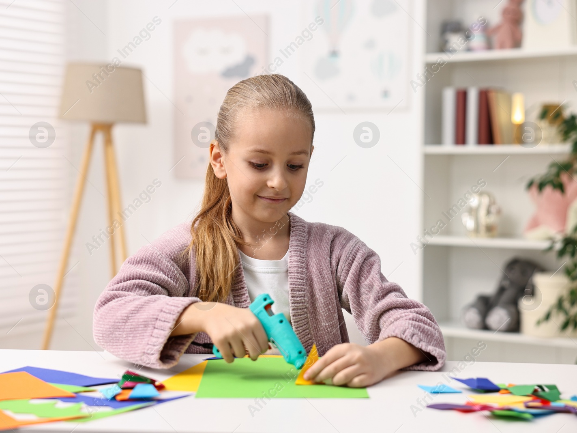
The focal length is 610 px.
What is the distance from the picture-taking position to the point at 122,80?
2778 mm

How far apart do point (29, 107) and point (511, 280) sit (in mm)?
2294

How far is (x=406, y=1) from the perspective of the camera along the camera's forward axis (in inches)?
105

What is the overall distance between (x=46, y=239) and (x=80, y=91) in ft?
2.46

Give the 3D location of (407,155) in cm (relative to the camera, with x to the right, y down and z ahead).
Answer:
(53, -27, 271)

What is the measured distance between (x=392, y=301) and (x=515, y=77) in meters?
1.87

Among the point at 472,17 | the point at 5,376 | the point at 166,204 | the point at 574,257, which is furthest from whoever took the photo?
the point at 166,204

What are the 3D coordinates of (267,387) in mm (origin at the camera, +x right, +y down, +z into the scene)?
(-28, 220, 781)

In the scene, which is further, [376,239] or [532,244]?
[376,239]

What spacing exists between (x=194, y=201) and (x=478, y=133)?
144cm

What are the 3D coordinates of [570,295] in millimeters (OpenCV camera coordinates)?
(998, 280, 2147)

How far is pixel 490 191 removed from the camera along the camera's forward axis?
2.62 meters

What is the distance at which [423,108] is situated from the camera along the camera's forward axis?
2.48 m

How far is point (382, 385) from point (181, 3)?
269cm

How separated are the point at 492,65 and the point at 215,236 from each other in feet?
6.14

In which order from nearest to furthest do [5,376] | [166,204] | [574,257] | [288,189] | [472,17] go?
1. [5,376]
2. [288,189]
3. [574,257]
4. [472,17]
5. [166,204]

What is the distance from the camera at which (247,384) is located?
795 millimetres

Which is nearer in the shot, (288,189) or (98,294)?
(288,189)

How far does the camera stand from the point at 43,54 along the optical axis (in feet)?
9.65

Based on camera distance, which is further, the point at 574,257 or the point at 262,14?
the point at 262,14

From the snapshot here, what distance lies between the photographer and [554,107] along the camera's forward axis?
93.1 inches

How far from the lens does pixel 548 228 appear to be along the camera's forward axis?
2395 mm

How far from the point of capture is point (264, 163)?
1084 millimetres
